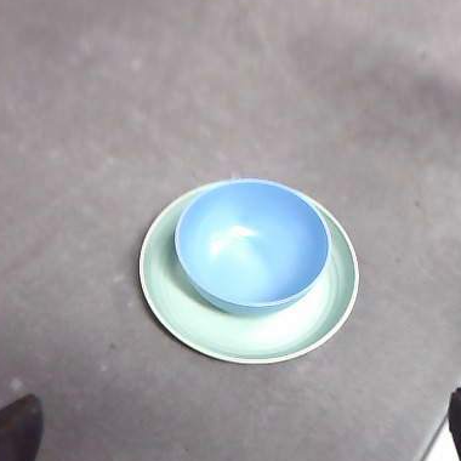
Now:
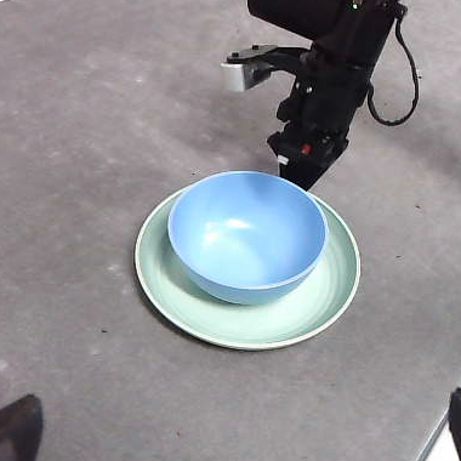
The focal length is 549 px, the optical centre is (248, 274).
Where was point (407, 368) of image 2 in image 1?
[403, 377]
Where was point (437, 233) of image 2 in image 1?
[436, 234]
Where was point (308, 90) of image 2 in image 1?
moved
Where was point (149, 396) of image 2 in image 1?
[159, 412]
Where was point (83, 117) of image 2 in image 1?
[80, 110]
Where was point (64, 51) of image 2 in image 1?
[57, 33]
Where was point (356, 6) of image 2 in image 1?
moved
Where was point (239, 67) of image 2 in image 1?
moved
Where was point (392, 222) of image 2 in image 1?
[392, 222]
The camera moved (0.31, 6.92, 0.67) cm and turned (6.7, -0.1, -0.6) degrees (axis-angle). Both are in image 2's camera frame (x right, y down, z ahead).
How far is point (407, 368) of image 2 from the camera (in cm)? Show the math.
Match in image 1: (403, 377)
Lens distortion: small
With the camera's turn undone = (403, 377) rotated by (-6.7, 0.1, 0.6) degrees = (407, 447)
Disparity in y = 447 − 368 = 79 px
Pixels from centre = 447 − 274 = 173 px
Depth = (focal length × move down − pixels from centre × move ahead) ÷ disparity = (549 × 6.92 − 173 × 0.67) ÷ 79 = (3799.08 − 115.91) ÷ 79 = 3683.17 ÷ 79 = 46.6 cm
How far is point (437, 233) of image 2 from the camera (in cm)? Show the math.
Match in image 1: (436, 234)
Lens distortion: small
With the camera's turn undone = (436, 234) rotated by (-6.7, 0.1, 0.6) degrees = (437, 300)
Disparity in y = 300 − 233 = 67 px
Pixels from centre = 300 − 274 = 26 px
Depth = (focal length × move down − pixels from centre × move ahead) ÷ disparity = (549 × 6.92 − 26 × 0.67) ÷ 67 = (3799.08 − 17.42) ÷ 67 = 3781.66 ÷ 67 = 56.4 cm
